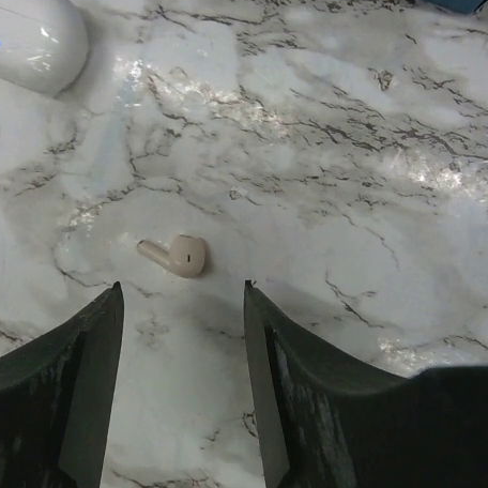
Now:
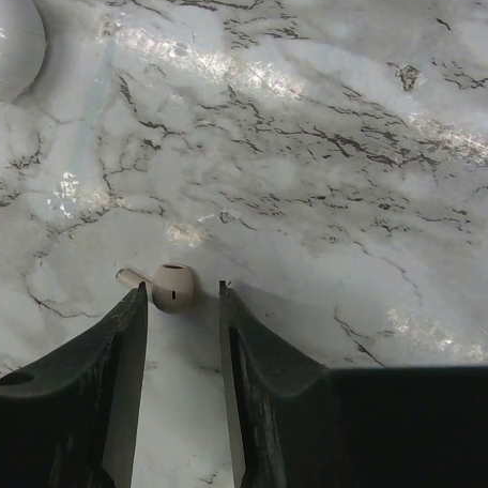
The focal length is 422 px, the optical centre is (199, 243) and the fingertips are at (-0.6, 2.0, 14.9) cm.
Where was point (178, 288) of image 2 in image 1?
[192, 253]
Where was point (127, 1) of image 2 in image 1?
[158, 16]
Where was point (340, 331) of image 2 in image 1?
[330, 292]
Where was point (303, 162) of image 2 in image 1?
[300, 147]
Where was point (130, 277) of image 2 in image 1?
[149, 247]
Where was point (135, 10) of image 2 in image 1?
[164, 23]
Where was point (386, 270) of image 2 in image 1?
[369, 238]
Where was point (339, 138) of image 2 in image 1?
[330, 128]
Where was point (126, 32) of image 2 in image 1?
[156, 41]
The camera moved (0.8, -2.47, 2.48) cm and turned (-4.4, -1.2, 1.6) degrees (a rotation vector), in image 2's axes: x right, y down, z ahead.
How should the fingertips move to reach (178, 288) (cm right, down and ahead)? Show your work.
Match in image 1: (192, 253)
Lens distortion: small
Corrected for the turn = (192, 253) rotated by (4.4, 1.2, -1.6) degrees = (201, 221)
Disparity in y = 221 - 288 = -67 px
Pixels from centre = 221 - 243 = -22 px
Depth = (focal length * move down - pixels from centre * move ahead) / disparity = (422 * (-2.47) - (-22) * 2.48) / (-67) = (-1042.34 - (-54.56)) / (-67) = -987.78 / (-67) = 14.7 cm
Right of the camera = (x - centre x) * depth / focal length = (178 - 199) * 14.7 / 422 = -0.7 cm
Down from the camera = (y - centre y) * depth / focal length = (288 - 243) * 14.7 / 422 = 1.6 cm
From the fingertips = (right, down, depth) - fingertips = (-0.7, 1.6, 14.7) - (-0.6, 2.0, 14.9) = (-0.1, -0.4, -0.2) cm
If I closed now, would that point be between the fingertips? yes
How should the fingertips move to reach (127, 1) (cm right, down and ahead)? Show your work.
Match in image 1: (158, 16)
Lens distortion: small
Corrected for the turn = (158, 16) rotated by (4.4, 1.2, -1.6) degrees = (158, -26)
Disparity in x = 158 - 127 = 31 px
Pixels from centre = 158 - 199 = -41 px
Depth = (focal length * move right - pixels from centre * move ahead) / disparity = (422 * 0.8 - (-41) * 2.48) / 31 = (337.6 - (-101.68)) / 31 = 439.28 / 31 = 14.2 cm
Right of the camera = (x - centre x) * depth / focal length = (127 - 199) * 14.2 / 422 = -2.4 cm
Down from the camera = (y - centre y) * depth / focal length = (1 - 243) * 14.2 / 422 = -8.1 cm
From the fingertips = (right, down, depth) - fingertips = (-2.4, -8.1, 14.2) - (-0.6, 2.0, 14.9) = (-1.8, -10.1, -0.7) cm
If I closed now, would that point be between the fingertips? no
